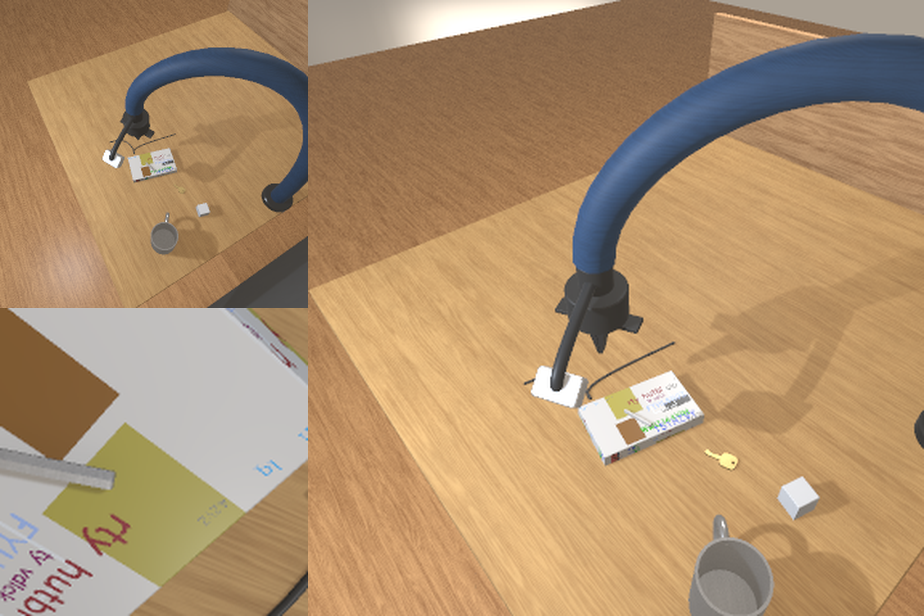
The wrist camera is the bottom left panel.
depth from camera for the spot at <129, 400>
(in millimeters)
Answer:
160
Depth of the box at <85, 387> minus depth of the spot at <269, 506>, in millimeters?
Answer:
-37
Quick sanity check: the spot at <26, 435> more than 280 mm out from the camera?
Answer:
no
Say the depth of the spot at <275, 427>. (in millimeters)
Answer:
159
